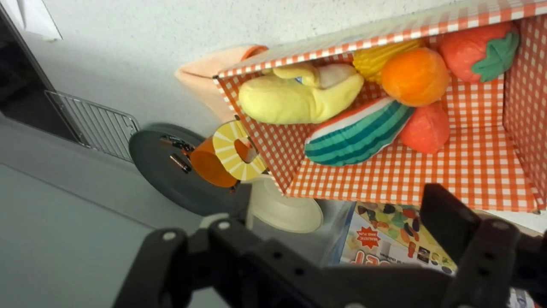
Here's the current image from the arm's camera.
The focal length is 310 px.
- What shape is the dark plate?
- Round
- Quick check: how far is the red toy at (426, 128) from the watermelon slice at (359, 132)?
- 0.069 m
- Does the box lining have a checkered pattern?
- Yes, it's checkered.
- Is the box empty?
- No, it holds soft toys.
